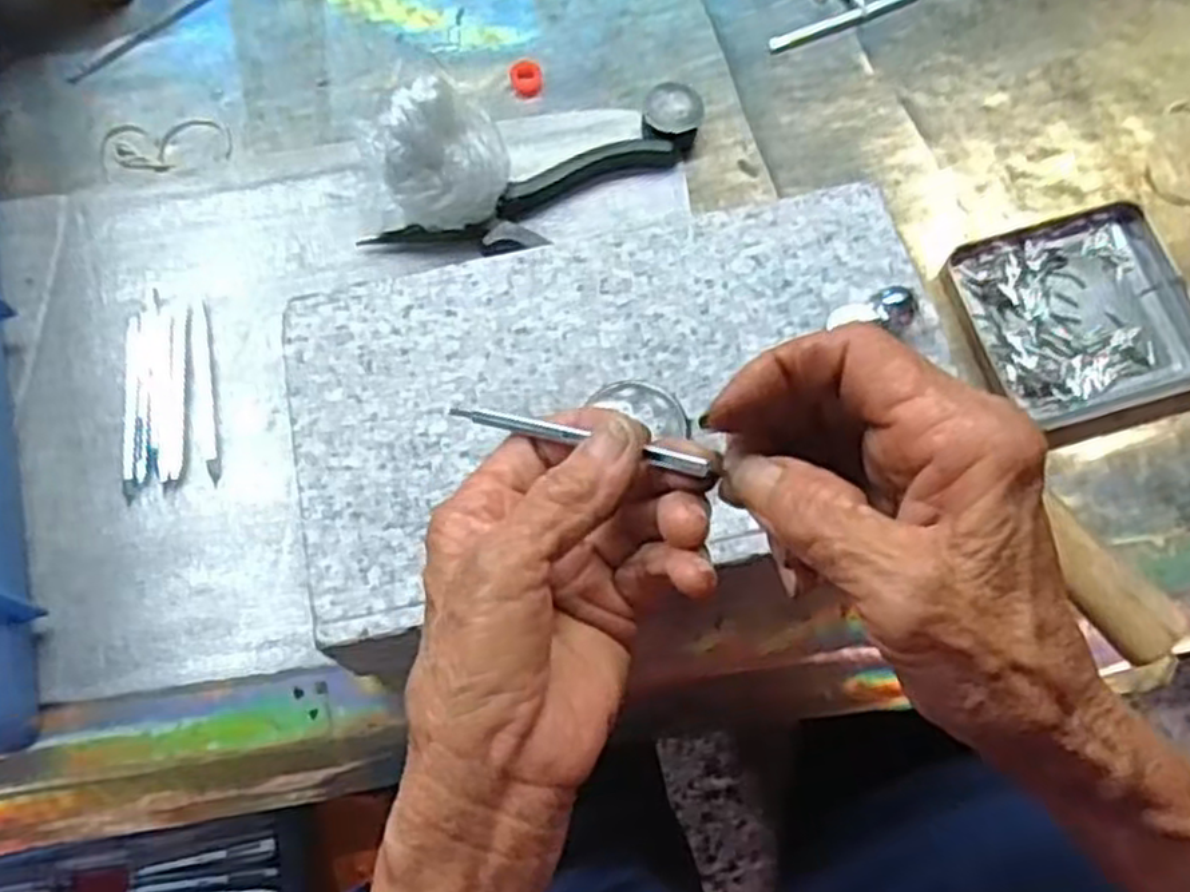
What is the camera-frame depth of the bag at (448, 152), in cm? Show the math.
Edge pixels: (438, 73), (438, 231)
Physical span across the view ≈ 7.4 cm
Apparent span = 231 - 73 = 158 px
Focal length ≈ 940 px
Depth = focal length × physical span / apparent span = 940 × 7.4 / 158 = 44.0 cm
